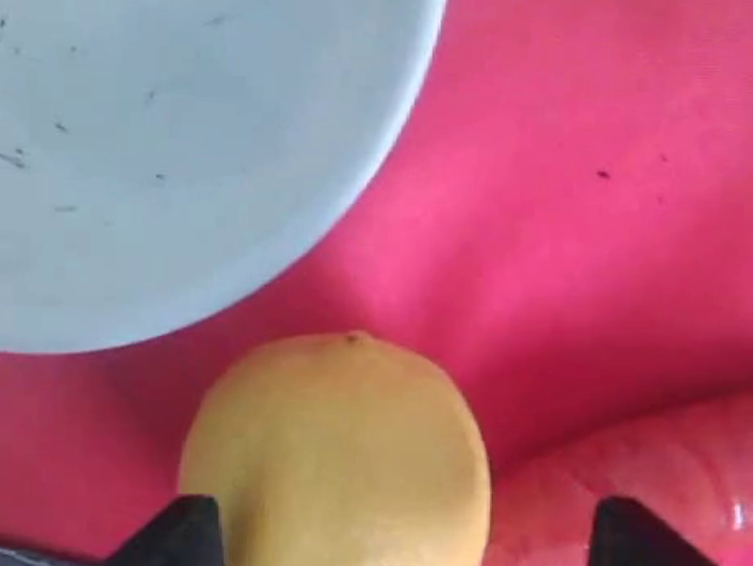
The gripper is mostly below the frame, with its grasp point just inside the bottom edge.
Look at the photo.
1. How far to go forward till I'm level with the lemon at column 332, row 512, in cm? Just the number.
0.6
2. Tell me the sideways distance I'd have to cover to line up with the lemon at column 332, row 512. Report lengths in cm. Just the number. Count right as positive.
-1.2
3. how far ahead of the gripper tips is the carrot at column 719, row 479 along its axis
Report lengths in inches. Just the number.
1.1
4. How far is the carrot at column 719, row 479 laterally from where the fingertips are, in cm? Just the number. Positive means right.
5.6
